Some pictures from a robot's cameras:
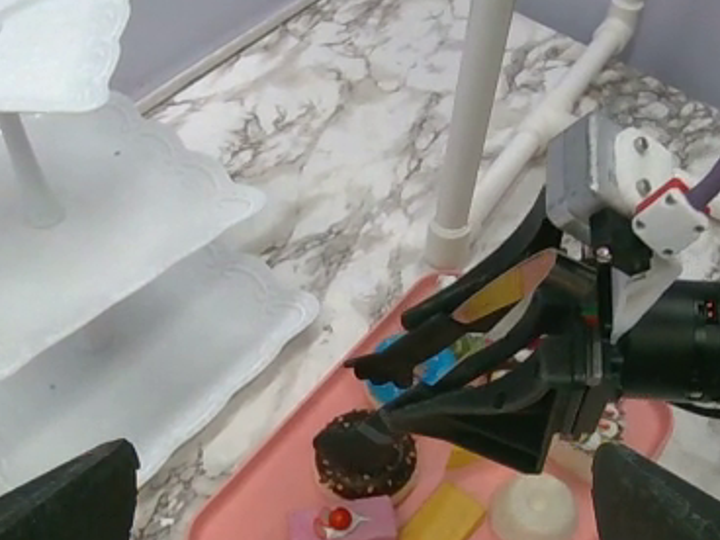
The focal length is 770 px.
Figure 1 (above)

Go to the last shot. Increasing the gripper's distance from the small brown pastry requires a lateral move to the right.
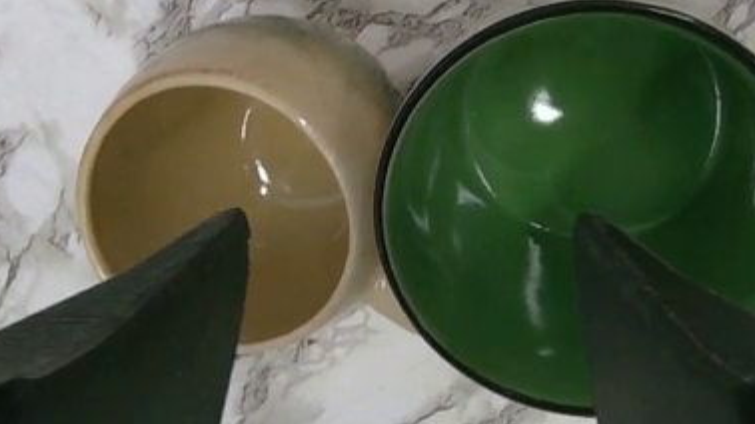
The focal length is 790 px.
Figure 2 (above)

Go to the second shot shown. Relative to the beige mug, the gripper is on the right.
